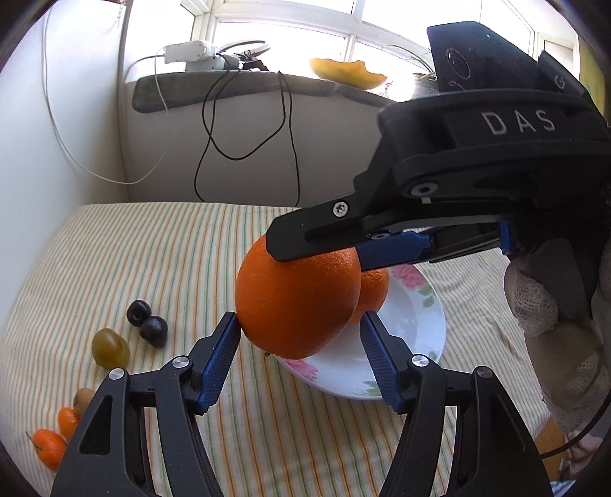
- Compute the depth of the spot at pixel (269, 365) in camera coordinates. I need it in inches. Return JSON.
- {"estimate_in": 6.5}
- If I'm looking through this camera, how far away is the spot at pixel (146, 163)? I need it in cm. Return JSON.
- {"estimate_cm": 40.4}
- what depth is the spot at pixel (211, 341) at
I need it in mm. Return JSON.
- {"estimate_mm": 84}
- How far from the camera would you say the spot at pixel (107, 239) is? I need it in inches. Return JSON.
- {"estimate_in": 8.7}
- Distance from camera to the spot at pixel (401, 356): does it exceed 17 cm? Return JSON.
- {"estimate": false}
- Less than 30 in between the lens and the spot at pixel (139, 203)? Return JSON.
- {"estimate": true}
